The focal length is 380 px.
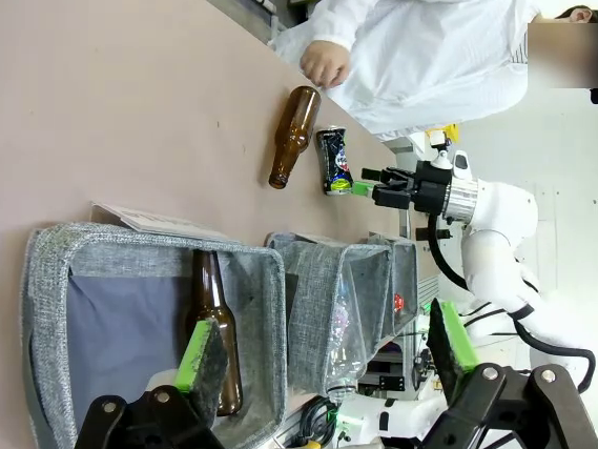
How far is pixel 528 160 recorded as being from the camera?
320.1 centimetres

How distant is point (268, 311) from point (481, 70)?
0.73 metres

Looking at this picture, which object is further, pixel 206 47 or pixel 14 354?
pixel 206 47

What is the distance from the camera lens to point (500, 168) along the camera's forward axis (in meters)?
3.35

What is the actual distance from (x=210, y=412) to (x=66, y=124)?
0.29 meters

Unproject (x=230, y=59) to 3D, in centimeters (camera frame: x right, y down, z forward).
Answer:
(-9.6, -22.9, 49.2)

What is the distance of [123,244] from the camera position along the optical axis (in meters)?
0.33

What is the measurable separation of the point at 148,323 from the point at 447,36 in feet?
2.63

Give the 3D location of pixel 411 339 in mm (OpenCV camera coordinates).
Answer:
(645, 662, 2068)

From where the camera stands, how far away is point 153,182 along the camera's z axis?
14.88 inches

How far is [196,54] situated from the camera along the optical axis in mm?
433

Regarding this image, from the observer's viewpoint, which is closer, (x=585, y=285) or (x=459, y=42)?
(x=459, y=42)

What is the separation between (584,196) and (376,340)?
332.8 cm

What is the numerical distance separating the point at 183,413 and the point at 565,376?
10.3 centimetres

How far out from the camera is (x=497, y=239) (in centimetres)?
61.0

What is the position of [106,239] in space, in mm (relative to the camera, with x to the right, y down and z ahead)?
(-132, 10, 239)

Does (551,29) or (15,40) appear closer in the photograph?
(15,40)

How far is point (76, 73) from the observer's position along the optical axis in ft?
0.95

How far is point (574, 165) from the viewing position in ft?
9.61

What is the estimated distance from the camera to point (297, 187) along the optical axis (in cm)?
64.6

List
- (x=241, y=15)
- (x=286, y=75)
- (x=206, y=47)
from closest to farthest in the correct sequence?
1. (x=206, y=47)
2. (x=286, y=75)
3. (x=241, y=15)

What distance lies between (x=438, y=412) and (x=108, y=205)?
39.43 inches

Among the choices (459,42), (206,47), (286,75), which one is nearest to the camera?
(206,47)
